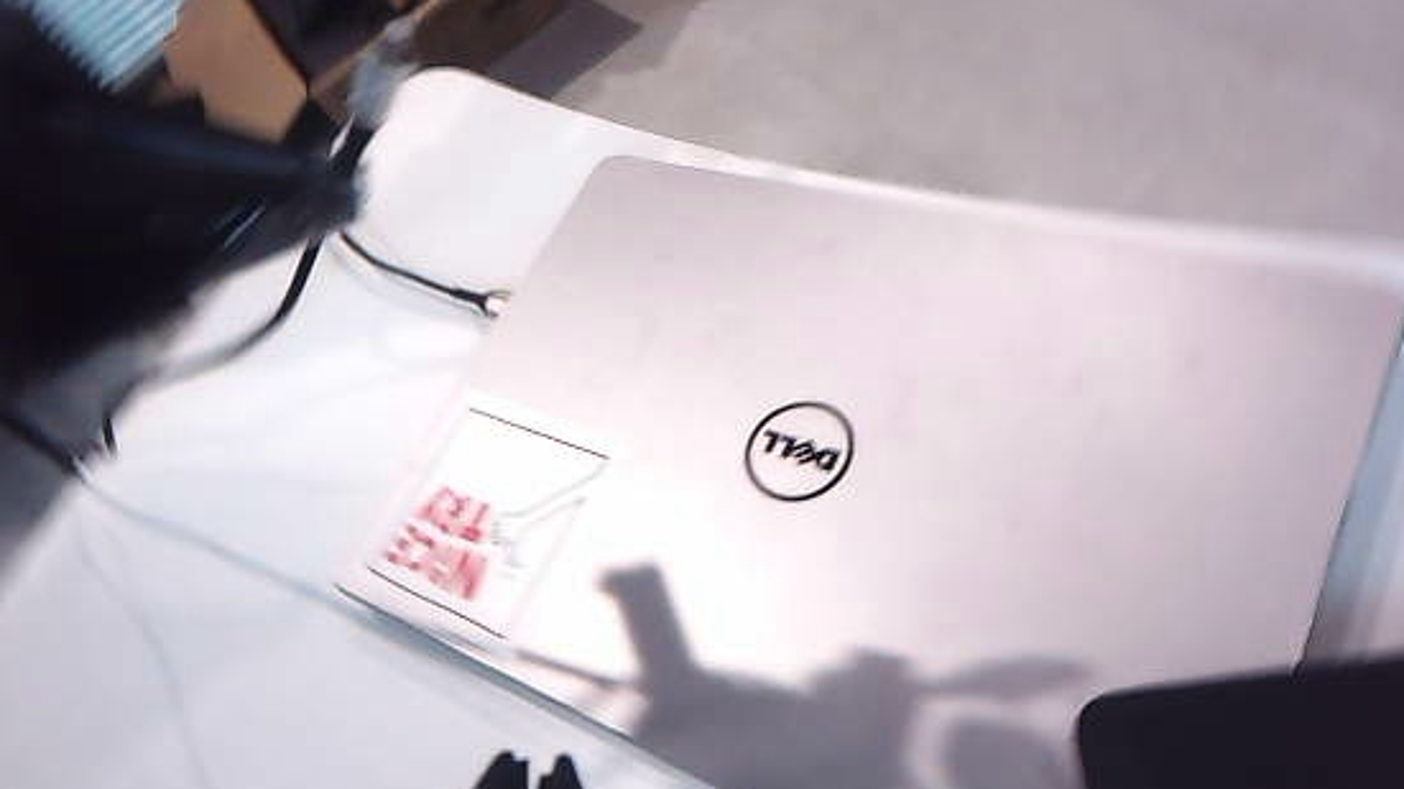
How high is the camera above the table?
36.6 cm
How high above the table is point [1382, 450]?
0.0 cm
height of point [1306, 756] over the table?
2.6 cm
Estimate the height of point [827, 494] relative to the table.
1.8 cm
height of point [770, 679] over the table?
1.8 cm
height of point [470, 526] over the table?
1.9 cm
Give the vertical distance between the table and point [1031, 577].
1.8 cm
